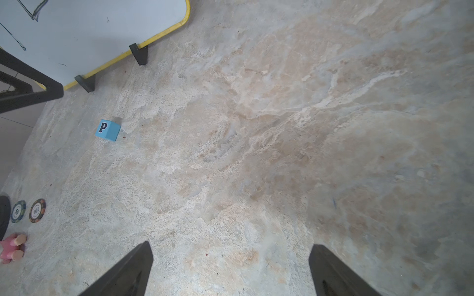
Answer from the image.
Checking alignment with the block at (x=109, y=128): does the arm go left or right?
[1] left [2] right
1
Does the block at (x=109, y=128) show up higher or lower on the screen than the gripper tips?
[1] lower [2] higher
2
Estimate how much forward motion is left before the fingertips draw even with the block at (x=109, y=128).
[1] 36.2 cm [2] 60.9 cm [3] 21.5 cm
3
